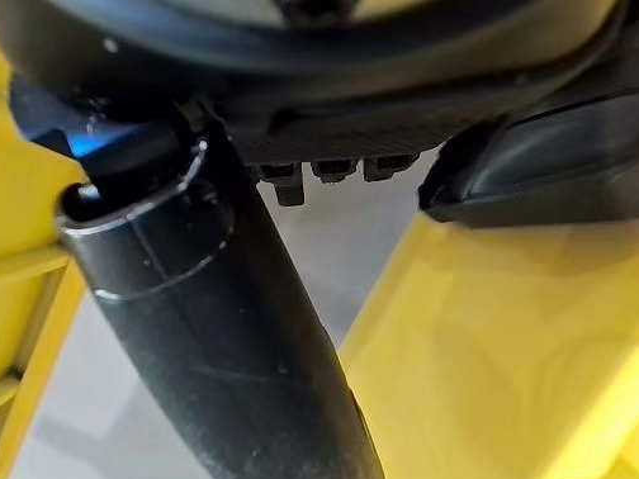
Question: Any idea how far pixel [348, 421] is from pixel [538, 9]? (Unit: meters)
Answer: ~0.074 meters.

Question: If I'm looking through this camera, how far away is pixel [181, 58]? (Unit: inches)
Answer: ~1.9 inches.

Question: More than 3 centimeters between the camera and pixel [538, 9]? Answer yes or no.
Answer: Yes.

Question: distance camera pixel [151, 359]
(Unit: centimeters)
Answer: ~5.8 centimeters.

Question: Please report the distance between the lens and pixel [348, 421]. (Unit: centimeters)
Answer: ~7.7 centimeters.

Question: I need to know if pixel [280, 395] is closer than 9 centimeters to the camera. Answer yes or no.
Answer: Yes.

